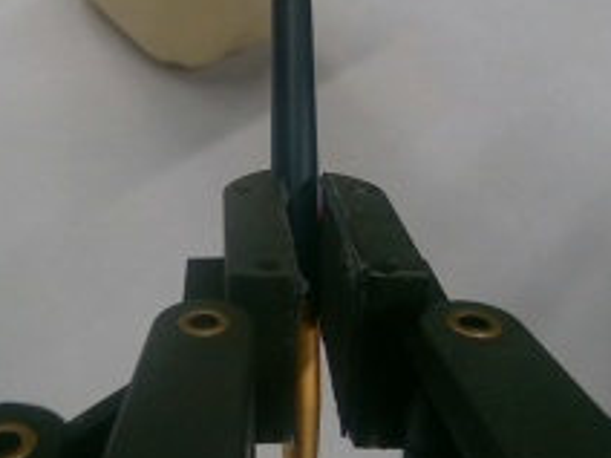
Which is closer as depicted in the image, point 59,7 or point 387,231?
point 387,231

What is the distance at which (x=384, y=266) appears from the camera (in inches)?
3.24

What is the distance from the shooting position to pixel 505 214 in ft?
0.900

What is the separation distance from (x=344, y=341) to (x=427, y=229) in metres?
0.175

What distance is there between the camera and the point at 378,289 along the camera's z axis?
0.080 m

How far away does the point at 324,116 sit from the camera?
270 millimetres

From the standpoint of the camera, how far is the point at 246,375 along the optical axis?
0.066 meters

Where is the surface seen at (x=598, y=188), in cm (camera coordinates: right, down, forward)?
(13.4, -1.9, 30.5)

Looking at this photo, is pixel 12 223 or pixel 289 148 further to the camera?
pixel 12 223

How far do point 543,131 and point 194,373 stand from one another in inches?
11.31

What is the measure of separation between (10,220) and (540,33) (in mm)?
306

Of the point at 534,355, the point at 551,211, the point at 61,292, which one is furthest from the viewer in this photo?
the point at 551,211

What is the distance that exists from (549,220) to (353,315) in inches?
8.77

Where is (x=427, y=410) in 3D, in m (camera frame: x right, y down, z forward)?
(0.014, 0.021, 0.076)

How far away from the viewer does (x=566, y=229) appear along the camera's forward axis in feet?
0.925

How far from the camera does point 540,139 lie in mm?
312

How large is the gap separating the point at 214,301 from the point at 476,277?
0.611 ft

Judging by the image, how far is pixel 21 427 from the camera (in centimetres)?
6.0

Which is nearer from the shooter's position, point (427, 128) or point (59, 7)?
point (59, 7)

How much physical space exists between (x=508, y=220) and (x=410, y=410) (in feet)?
0.676

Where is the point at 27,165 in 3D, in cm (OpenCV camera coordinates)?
(-9.5, -2.2, 20.5)

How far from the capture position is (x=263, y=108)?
0.260 metres

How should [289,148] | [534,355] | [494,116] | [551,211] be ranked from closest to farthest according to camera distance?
[534,355]
[289,148]
[551,211]
[494,116]
